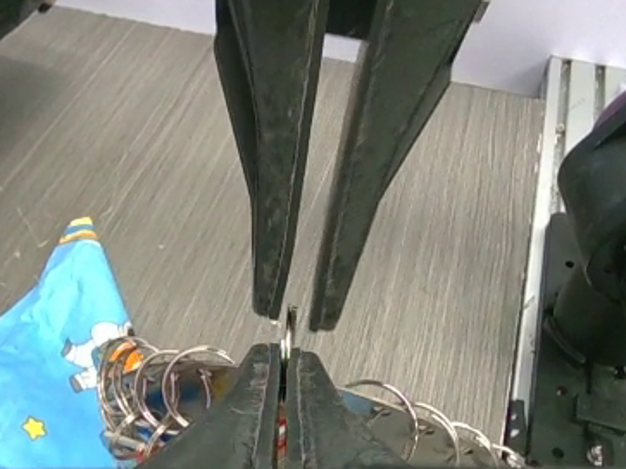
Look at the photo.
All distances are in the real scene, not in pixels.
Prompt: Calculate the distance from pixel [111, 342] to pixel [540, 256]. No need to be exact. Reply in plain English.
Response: Looks like 291 millimetres.

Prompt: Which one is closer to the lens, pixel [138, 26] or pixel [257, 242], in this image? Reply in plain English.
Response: It looks like pixel [257, 242] is nearer.

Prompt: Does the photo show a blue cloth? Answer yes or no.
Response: yes

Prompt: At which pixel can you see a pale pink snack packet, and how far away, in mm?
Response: I can't spot any pale pink snack packet.

